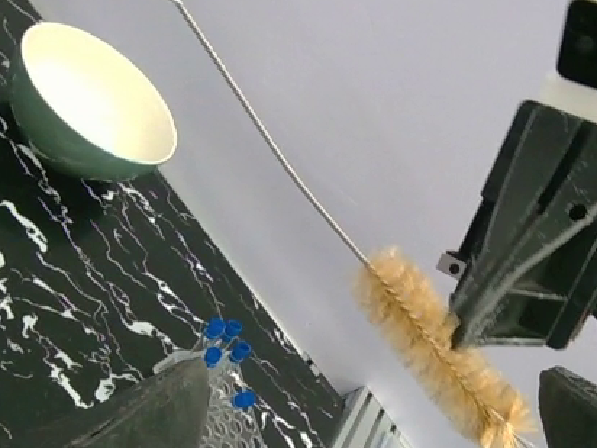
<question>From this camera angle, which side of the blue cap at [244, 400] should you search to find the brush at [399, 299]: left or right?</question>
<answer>right</answer>
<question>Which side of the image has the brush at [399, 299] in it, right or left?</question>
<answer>right</answer>
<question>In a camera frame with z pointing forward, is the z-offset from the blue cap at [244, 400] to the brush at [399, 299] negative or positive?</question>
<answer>negative</answer>
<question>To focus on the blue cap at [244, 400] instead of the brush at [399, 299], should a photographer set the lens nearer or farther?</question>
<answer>farther</answer>
